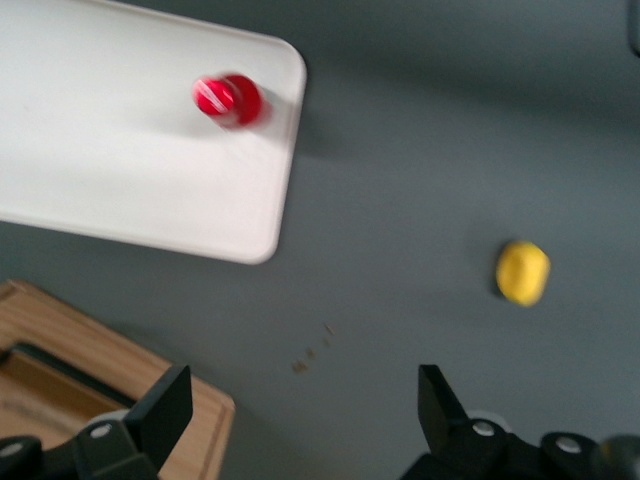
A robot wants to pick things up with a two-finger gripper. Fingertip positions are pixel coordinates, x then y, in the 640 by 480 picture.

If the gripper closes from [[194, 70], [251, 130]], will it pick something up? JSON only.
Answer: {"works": true}

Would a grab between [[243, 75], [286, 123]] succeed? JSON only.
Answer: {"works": false, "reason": "slips"}

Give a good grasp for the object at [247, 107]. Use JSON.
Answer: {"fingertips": [[210, 56], [243, 140]]}

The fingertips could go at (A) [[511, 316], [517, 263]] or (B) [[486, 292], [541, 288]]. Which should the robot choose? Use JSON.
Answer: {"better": "B", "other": "finger_hits_object"}

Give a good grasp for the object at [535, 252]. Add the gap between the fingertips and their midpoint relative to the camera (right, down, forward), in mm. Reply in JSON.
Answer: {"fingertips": [[489, 282], [548, 262]], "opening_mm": 83, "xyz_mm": [261, 43, 515]}

